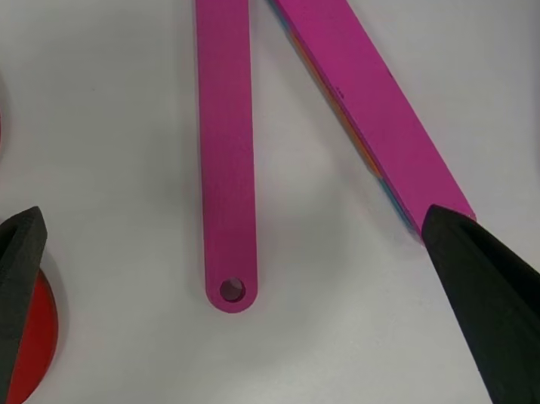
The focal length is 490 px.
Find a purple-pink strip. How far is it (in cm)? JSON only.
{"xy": [343, 76], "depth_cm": 16.3}
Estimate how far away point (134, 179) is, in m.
0.173
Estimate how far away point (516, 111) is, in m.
0.176
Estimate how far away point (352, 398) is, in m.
0.179
